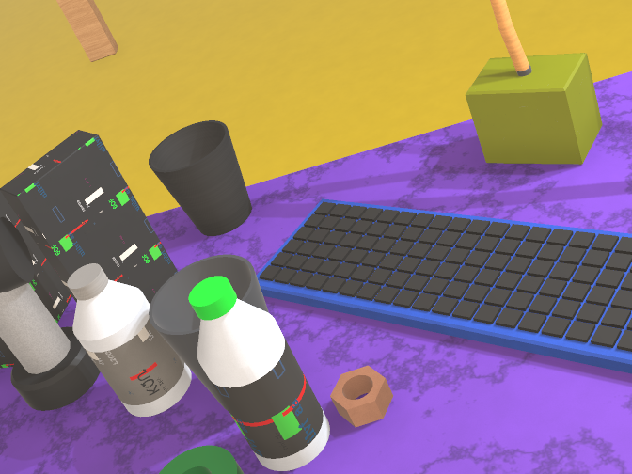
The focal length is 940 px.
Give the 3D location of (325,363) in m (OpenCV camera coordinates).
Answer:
(0.008, 0.104, 0.773)

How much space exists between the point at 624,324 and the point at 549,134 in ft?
0.778

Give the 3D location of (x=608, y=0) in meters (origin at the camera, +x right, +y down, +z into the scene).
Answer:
(0.790, -0.638, 2.546)

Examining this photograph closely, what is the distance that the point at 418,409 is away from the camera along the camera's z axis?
0.698m

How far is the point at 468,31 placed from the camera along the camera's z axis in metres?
2.700

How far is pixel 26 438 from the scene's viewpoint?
0.836 meters

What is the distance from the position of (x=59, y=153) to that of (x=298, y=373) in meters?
0.308

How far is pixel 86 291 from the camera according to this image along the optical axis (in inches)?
29.15

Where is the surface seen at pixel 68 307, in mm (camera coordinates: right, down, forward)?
(-260, 74, 982)

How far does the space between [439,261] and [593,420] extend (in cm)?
20.7

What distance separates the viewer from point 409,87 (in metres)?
2.567

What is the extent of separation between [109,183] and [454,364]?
346 mm

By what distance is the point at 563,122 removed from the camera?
0.834m

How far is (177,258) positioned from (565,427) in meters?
0.476

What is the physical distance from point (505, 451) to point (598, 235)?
8.14 inches

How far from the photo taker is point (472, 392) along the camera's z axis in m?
0.692

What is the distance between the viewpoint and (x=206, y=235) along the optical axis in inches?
39.13

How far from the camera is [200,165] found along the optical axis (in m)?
0.922
